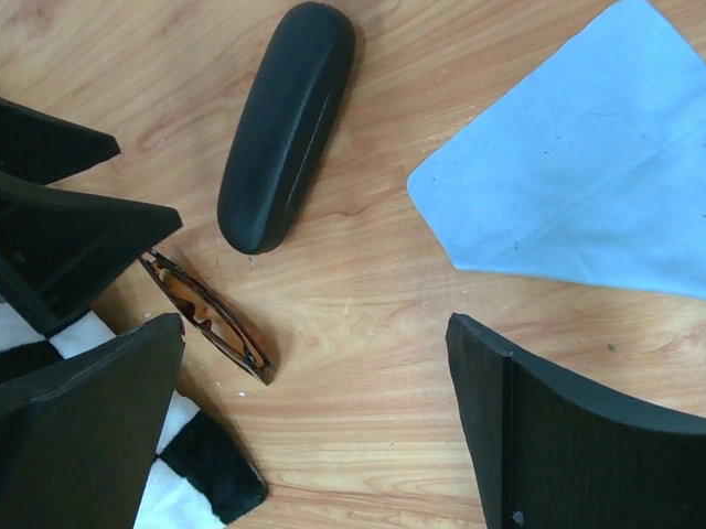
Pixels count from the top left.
| the light blue cloth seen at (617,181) offset from gripper (L/R) | 14 cm right |
| lens-to-light blue cloth distance | 22 cm |
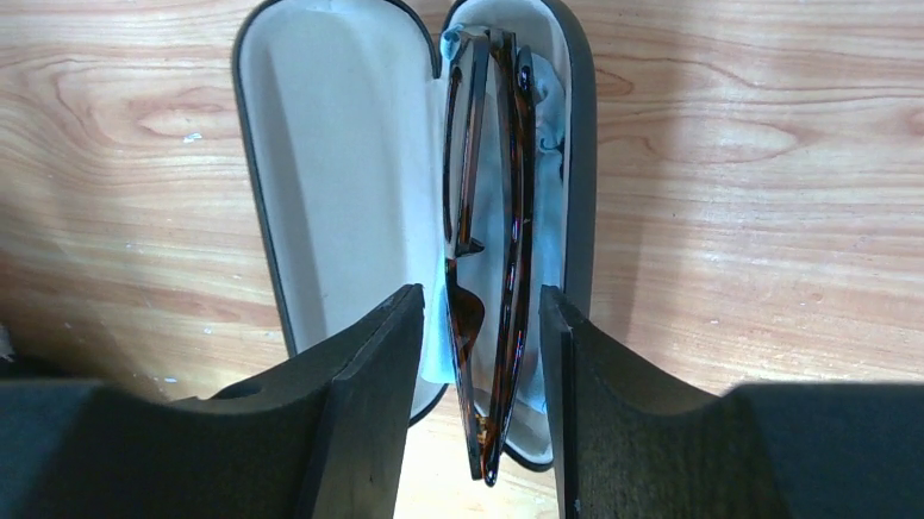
| the case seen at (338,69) offset from gripper (L/R) | 4 cm left |
| lens-to-case distance | 15 cm |
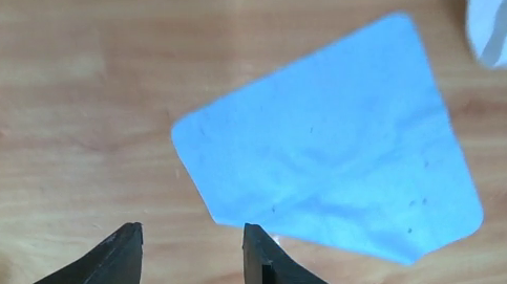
| the small light blue cloth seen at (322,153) offset from gripper (L/R) | 7 cm right |
| lens-to-small light blue cloth distance | 25 cm |
